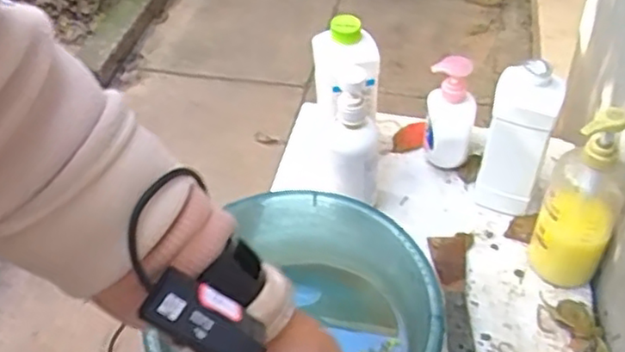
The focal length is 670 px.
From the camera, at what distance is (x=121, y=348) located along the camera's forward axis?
3.962ft

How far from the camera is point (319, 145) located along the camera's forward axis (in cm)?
108.1

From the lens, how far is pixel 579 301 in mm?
829

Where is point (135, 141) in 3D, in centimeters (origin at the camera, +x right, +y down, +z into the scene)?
(-10.6, -2.1, 40.2)

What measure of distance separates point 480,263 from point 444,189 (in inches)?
5.44

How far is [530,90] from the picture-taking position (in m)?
0.784

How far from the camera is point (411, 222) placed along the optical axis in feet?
3.057

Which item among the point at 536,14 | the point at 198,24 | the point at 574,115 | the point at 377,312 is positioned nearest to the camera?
the point at 377,312

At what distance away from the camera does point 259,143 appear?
62.12 inches

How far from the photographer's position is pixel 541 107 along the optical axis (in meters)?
0.781

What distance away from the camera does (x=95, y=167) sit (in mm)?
375

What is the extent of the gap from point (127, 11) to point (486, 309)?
144.8cm

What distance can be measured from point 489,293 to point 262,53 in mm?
1124

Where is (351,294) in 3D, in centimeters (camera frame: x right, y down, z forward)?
(5.2, 15.5, 87.5)

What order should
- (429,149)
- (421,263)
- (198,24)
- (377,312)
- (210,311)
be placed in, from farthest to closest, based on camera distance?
(198,24)
(429,149)
(377,312)
(421,263)
(210,311)

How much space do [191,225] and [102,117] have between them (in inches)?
3.22

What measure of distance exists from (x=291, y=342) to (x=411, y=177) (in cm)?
57.2

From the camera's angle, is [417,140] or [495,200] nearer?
[495,200]

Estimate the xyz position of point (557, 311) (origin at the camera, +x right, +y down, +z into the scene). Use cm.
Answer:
(30.2, 16.6, 81.7)

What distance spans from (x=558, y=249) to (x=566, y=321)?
0.294 feet

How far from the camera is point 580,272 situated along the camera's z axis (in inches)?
32.91

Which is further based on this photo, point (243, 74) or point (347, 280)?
point (243, 74)

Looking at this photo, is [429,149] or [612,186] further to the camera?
[429,149]
